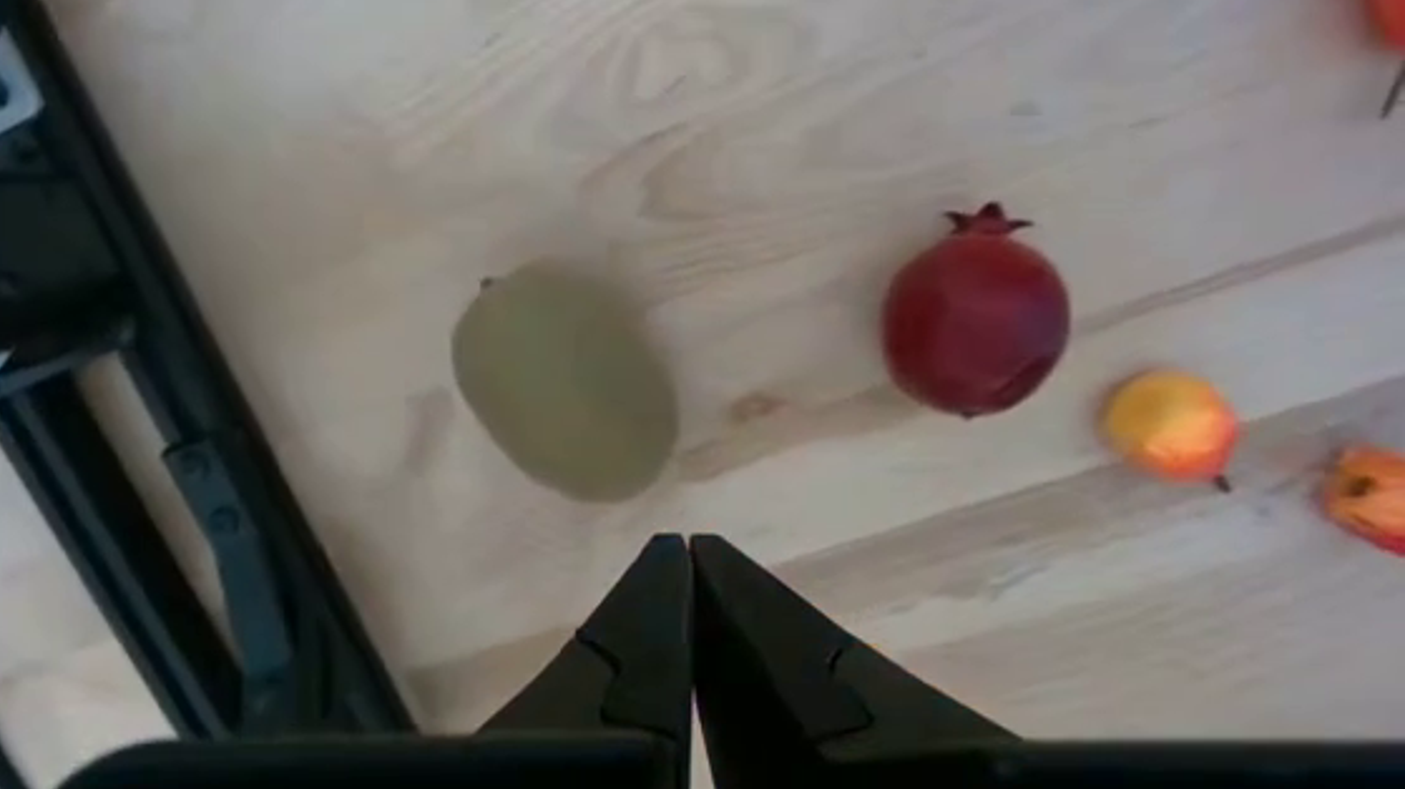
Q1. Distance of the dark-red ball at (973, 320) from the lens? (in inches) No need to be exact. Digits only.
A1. 8

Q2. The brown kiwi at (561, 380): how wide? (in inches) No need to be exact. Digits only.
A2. 2

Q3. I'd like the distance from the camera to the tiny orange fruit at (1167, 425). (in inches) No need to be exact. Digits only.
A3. 9

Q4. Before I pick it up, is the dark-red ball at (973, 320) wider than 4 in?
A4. No

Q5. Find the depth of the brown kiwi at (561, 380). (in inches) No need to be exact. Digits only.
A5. 8

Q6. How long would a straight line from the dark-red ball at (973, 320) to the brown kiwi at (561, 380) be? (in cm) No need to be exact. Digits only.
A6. 10

